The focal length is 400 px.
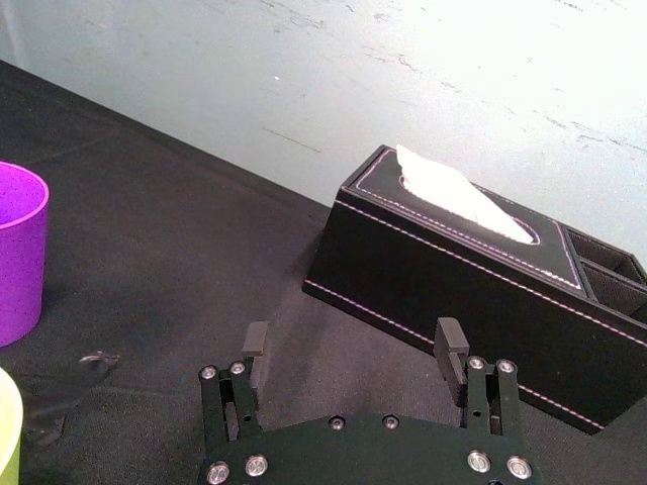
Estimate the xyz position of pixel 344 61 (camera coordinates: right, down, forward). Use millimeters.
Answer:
(26, -289, 610)

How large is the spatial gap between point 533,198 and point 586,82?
0.557 ft

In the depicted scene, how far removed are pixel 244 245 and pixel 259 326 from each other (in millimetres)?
175

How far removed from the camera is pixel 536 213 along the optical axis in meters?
0.345

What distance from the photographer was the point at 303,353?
266 millimetres

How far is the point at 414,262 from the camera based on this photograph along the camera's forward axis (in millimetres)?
268

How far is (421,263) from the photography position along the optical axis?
0.267 metres

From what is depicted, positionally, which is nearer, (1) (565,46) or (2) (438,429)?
(2) (438,429)

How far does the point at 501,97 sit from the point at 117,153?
1.640ft

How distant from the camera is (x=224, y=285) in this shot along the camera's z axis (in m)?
0.294

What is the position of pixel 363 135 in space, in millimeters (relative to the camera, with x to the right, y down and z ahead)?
(59, -185, 651)

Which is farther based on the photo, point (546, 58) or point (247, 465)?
point (546, 58)

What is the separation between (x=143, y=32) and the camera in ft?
2.303

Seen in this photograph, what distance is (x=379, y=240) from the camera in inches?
10.64

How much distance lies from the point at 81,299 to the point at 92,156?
0.636ft

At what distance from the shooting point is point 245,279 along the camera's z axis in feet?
1.007

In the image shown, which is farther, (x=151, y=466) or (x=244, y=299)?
(x=244, y=299)

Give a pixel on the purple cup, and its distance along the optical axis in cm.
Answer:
(15, 253), 17.5 cm
